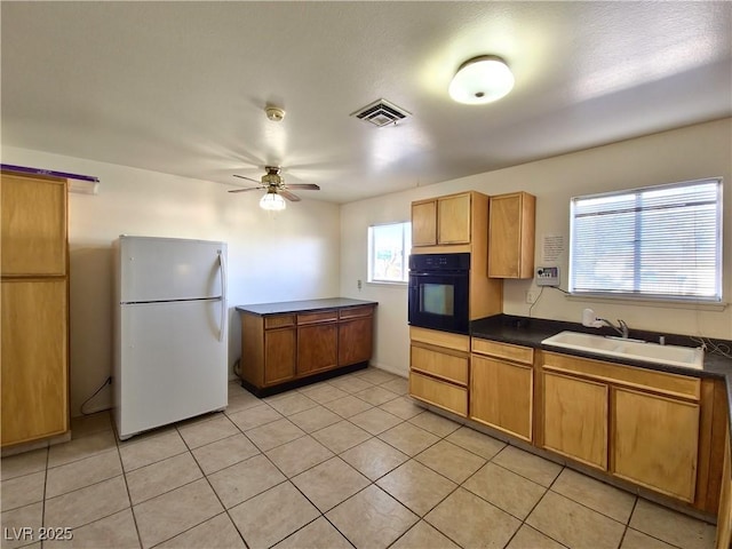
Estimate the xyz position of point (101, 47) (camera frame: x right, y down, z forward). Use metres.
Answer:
(-1.20, -1.03, 1.45)

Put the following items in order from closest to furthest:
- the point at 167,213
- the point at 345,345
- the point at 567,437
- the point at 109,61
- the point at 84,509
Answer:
the point at 109,61, the point at 84,509, the point at 567,437, the point at 167,213, the point at 345,345

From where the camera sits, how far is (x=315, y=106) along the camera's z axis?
1.98 meters

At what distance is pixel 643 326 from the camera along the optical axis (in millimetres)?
2389

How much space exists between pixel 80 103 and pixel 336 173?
2.02 meters

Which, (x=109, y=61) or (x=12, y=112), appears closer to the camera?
(x=109, y=61)

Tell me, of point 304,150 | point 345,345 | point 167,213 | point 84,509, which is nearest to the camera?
point 84,509

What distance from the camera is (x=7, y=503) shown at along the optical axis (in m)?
1.89

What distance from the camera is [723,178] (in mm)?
2088

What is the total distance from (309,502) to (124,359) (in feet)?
6.08

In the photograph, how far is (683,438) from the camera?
71.7 inches

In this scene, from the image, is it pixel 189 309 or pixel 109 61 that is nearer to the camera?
pixel 109 61

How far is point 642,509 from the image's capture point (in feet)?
6.30

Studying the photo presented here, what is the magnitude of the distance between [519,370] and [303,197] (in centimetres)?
340

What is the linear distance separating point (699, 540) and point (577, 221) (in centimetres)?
213

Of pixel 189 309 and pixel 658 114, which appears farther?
pixel 189 309

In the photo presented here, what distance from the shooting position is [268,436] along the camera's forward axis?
2.69m

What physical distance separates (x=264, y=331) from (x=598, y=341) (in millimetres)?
3037

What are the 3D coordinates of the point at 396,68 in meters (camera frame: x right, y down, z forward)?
(0.15, -1.03, 1.59)

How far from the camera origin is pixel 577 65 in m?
1.56

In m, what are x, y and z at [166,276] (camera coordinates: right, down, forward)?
(-1.71, 0.01, 2.74)

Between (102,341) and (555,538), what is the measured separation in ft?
12.8

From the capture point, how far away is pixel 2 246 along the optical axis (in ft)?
7.35
